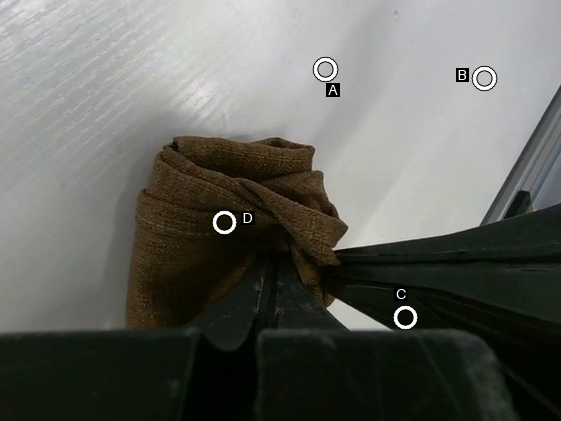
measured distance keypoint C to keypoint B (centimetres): 26.4
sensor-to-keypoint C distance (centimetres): 11.9
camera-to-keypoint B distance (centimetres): 30.4
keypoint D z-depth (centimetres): 12.3
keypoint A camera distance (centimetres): 18.3
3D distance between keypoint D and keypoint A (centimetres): 10.1
